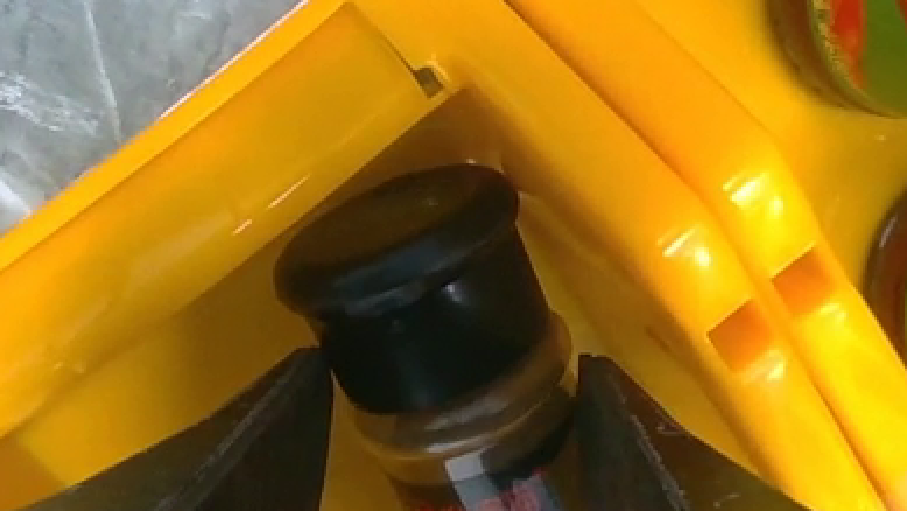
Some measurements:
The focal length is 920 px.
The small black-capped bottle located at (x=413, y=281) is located 2.9 centimeters from the end effector's fingertips.
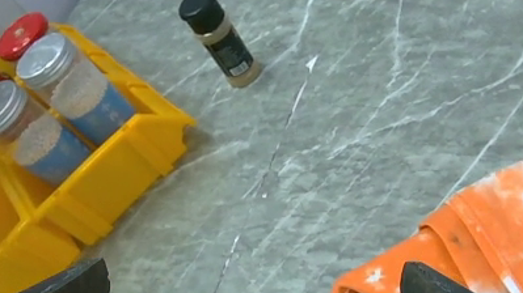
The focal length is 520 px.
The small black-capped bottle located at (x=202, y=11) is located 40.0 centimeters from the end effector's fingertips.
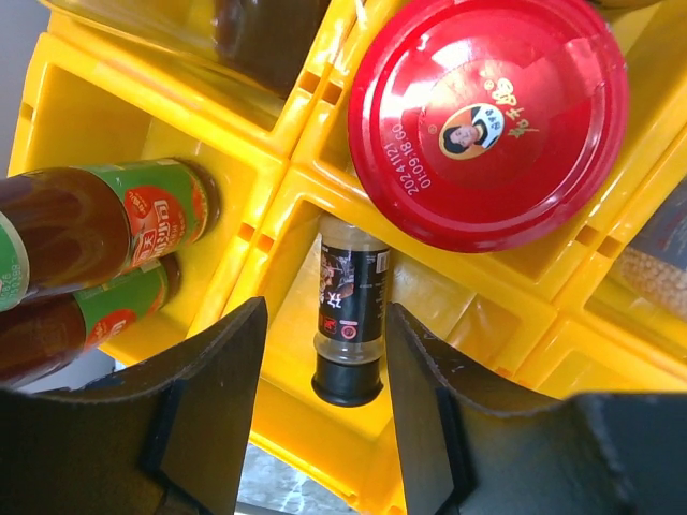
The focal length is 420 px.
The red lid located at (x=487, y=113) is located 8.3 centimeters from the end effector's fingertips.
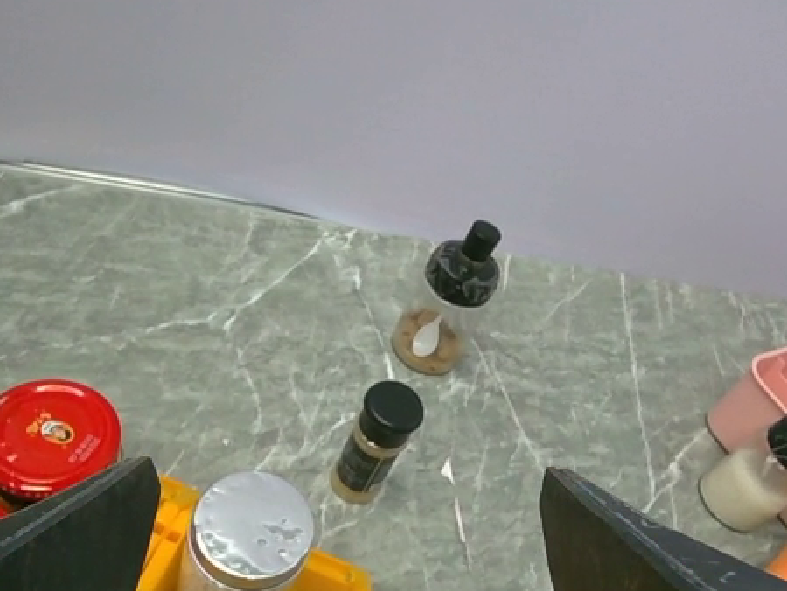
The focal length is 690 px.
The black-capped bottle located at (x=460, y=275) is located 41.3 centimeters from the end effector's fingertips.
